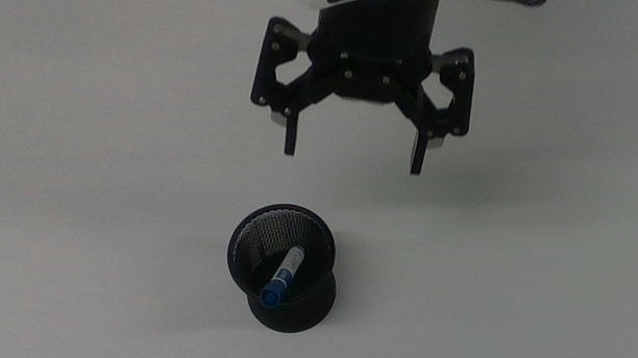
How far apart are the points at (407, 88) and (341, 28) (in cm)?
7.3
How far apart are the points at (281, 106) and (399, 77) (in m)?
0.085
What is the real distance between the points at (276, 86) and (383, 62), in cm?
8.3
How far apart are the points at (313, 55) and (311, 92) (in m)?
0.026
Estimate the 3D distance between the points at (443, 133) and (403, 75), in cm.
5.8
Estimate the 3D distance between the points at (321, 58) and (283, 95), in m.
0.048
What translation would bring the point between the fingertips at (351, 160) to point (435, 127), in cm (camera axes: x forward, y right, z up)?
-3.2, 6.1, 2.2
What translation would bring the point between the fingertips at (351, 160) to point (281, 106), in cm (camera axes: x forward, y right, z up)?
-4.5, -4.5, 3.6
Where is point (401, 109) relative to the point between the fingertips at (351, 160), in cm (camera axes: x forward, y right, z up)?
-5.3, 3.8, 3.3
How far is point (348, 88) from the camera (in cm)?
62.5
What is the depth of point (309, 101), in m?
0.626
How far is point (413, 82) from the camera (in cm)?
62.0
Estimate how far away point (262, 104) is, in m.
0.634
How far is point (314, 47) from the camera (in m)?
0.606
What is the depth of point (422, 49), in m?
0.593
